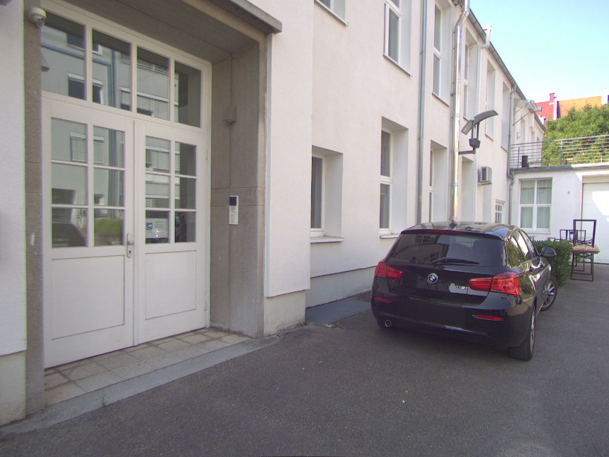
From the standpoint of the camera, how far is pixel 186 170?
482 cm

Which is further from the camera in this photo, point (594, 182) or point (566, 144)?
point (566, 144)

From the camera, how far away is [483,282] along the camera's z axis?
3.75 m

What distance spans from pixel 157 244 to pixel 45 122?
153 centimetres

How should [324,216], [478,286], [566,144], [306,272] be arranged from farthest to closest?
1. [566,144]
2. [324,216]
3. [306,272]
4. [478,286]

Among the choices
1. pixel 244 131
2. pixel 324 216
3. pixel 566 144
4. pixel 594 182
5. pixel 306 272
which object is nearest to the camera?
pixel 244 131

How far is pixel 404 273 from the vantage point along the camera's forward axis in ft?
12.8

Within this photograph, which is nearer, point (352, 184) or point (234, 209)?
point (234, 209)

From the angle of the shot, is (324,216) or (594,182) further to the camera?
(594,182)

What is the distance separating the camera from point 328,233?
6.82 metres

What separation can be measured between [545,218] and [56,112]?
19194mm

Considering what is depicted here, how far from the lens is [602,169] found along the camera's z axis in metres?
15.7

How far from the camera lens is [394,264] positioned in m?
4.24

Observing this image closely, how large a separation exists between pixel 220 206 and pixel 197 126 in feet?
3.23

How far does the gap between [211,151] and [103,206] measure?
4.74 ft

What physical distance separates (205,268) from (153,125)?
68.5 inches

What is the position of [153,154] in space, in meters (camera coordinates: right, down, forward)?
(-3.39, -1.60, 8.40)

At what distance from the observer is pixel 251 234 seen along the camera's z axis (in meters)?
4.37

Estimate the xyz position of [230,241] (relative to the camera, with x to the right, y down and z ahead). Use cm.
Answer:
(-91, 15, 457)

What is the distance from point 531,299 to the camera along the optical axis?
6.72m

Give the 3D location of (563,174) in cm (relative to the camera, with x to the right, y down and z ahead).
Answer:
(1134, -226, 1646)

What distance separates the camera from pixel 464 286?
144 inches

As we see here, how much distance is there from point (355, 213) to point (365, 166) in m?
0.97
